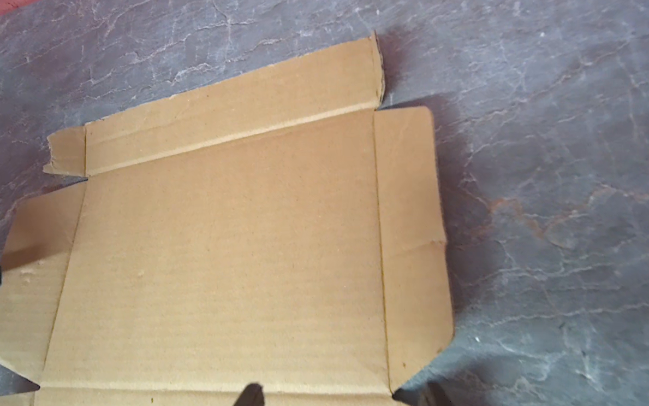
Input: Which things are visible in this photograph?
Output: The photograph shows an opened-out brown cardboard box, a grey veined surface, a small reddish area in the top left corner, and dark tips at the bottom edge.
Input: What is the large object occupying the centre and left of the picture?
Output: It is an unfolded cardboard box lying flat.
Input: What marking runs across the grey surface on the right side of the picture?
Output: Pale, irregular veins
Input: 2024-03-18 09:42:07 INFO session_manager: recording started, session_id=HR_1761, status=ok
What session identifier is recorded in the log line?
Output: The session identifier recorded in the log line is HR_1761.
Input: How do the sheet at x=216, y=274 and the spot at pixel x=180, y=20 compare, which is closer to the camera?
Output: the sheet at x=216, y=274
